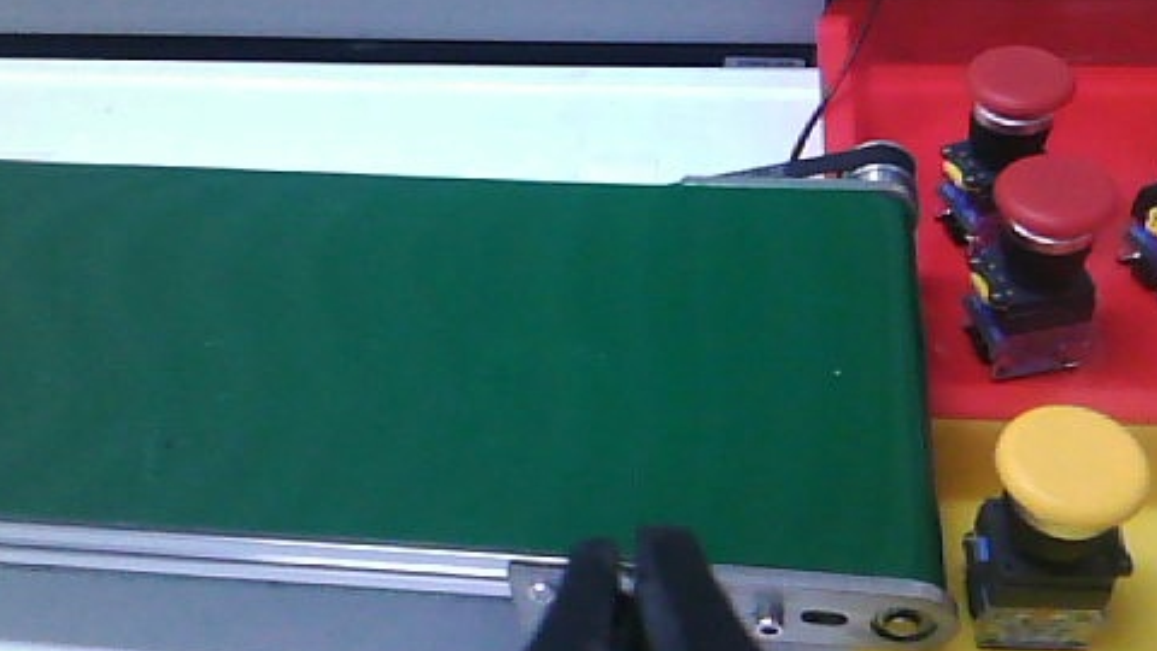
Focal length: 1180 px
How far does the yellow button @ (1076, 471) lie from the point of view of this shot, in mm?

I'd say 303 mm.

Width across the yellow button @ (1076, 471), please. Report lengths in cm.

About 3.7 cm, judging by the image.

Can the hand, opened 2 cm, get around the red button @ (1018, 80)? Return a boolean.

False

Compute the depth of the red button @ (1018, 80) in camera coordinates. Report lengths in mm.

Approximately 420 mm.

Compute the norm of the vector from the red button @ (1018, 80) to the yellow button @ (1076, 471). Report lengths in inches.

I get 6.7 in.

